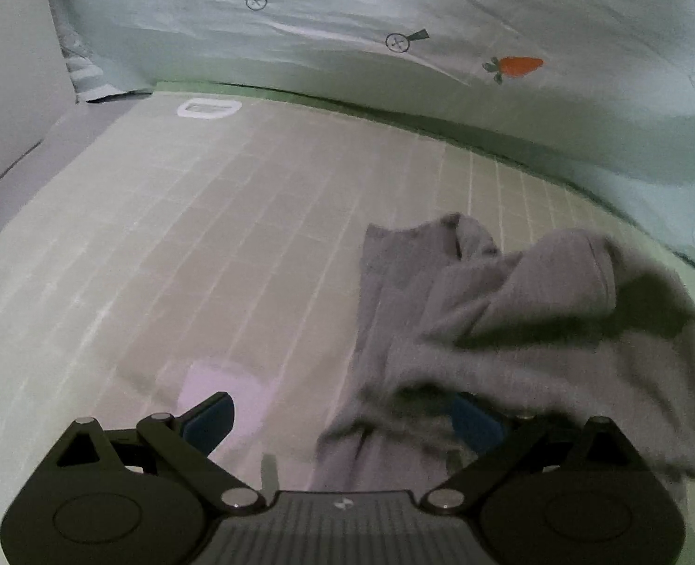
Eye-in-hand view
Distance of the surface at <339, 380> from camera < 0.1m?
Nope.
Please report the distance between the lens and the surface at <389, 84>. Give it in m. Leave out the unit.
0.381
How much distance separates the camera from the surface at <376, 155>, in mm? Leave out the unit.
376
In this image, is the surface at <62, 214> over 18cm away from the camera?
Yep.
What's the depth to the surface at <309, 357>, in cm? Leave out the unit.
21.8
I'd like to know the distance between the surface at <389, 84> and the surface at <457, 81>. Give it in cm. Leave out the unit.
8.4
